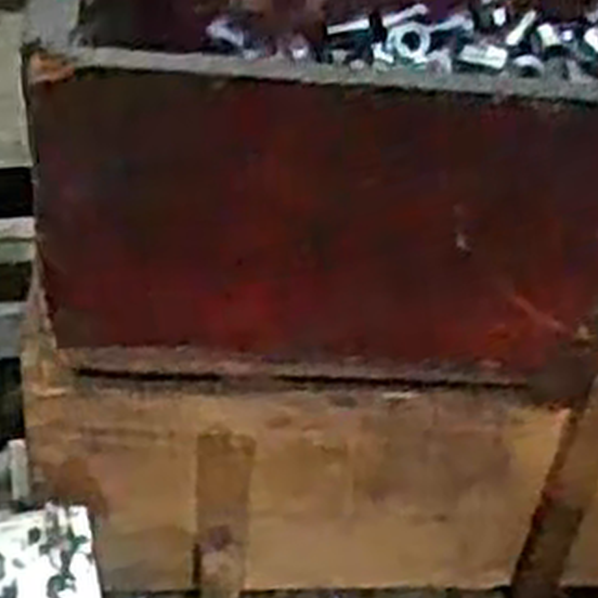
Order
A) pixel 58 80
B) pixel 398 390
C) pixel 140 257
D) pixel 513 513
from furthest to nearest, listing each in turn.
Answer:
1. pixel 513 513
2. pixel 398 390
3. pixel 140 257
4. pixel 58 80

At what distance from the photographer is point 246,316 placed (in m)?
0.59

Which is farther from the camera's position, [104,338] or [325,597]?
[325,597]

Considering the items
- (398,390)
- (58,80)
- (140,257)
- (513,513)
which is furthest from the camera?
(513,513)

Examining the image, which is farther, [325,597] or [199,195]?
[325,597]

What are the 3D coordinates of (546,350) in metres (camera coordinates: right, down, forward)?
(0.109, 0.023, 0.600)

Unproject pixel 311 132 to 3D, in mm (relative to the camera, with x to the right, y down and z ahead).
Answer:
(5, -64, 532)

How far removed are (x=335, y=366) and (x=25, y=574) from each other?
7.26 inches

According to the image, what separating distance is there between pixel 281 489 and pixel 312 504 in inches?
0.79

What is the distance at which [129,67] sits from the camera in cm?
50.6

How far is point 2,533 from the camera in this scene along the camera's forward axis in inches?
19.75

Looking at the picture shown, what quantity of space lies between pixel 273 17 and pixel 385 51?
88 millimetres

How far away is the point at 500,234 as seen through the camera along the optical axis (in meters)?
0.56

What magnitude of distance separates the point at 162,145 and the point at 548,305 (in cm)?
17.9

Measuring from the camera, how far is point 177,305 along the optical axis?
0.58 metres

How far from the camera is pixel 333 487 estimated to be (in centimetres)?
66.8

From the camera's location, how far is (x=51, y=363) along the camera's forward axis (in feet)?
1.97

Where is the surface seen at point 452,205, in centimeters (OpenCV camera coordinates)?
(6.2, -3.7, 55.3)

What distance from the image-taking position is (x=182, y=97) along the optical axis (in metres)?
0.52

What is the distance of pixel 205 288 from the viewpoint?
1.892 ft

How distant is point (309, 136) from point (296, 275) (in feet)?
0.23

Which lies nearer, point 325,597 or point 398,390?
point 398,390

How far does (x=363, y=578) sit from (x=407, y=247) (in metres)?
0.23
